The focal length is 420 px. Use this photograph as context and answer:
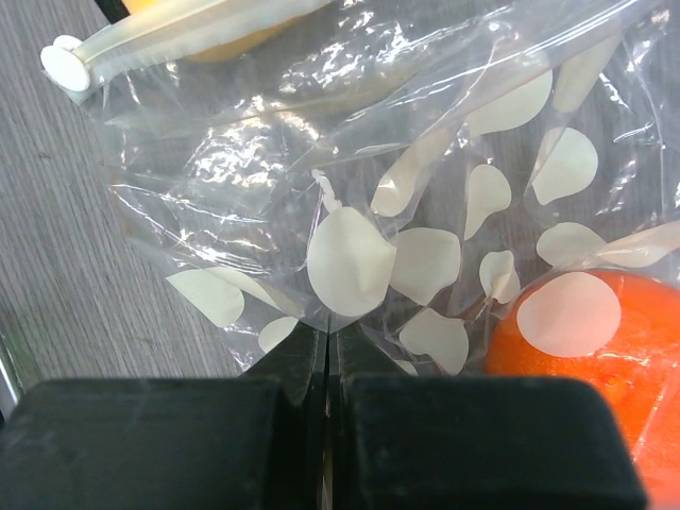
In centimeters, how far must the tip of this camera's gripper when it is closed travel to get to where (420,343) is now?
3.8

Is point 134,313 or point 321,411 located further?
point 134,313

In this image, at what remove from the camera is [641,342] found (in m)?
0.126

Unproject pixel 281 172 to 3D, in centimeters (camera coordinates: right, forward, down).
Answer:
(-2.1, 16.7, -3.5)

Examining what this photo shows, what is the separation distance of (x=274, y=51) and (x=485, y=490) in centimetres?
16.6

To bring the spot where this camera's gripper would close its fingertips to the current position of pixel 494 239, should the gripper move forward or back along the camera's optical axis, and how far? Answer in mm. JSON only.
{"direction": "forward", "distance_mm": 19}

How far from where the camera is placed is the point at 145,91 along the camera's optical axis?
0.511 ft

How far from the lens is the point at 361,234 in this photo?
10.4cm

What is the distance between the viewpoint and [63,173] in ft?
0.537

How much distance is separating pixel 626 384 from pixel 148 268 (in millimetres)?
176

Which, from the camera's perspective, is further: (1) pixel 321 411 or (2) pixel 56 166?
(2) pixel 56 166

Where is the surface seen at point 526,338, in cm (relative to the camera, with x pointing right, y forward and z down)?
(6.2, 13.5, 2.6)

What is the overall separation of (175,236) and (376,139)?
0.087 metres

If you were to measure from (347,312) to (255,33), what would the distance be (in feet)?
0.357

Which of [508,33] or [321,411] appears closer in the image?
[321,411]

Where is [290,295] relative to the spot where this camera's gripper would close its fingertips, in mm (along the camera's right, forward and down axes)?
(-10, -36, -8)

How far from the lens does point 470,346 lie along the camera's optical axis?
0.158 meters

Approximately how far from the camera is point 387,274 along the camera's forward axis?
0.349 ft

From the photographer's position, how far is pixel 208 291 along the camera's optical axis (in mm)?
150

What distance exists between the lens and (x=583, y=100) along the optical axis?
162 millimetres

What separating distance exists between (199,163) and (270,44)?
53 mm

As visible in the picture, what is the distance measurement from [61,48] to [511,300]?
18.0cm

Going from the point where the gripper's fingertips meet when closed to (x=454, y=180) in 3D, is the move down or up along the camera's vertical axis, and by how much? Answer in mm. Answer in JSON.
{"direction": "up", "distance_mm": 50}

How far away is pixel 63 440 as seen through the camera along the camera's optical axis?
3.2cm

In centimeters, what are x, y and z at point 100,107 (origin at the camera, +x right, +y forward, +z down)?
(-8.9, 15.7, -5.8)
